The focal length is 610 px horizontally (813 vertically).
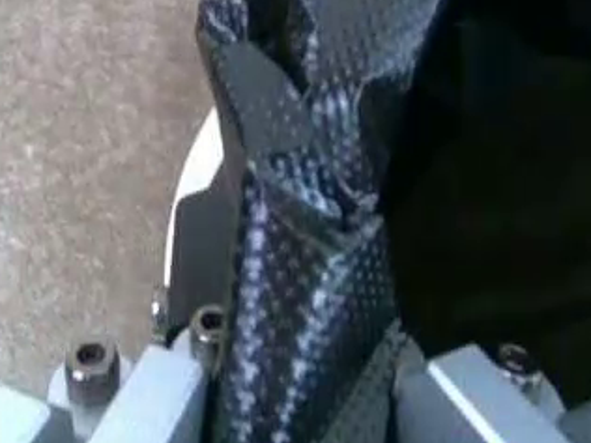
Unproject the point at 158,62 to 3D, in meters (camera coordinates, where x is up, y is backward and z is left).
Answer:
(0.082, -0.407, 0.095)

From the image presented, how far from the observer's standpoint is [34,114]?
0.37m

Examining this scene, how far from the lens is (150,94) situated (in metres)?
0.40

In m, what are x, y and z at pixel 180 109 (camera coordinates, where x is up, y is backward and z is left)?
(0.058, -0.408, 0.080)

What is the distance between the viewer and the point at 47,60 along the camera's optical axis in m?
0.38

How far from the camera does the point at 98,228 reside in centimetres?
37.2

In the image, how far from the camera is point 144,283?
0.38 meters

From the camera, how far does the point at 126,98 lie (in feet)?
1.29

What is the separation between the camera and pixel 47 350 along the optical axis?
0.35 metres

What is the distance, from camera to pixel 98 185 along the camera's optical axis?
0.38 m

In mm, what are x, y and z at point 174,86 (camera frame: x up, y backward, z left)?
(70, -409, 84)

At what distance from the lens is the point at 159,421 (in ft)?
0.25
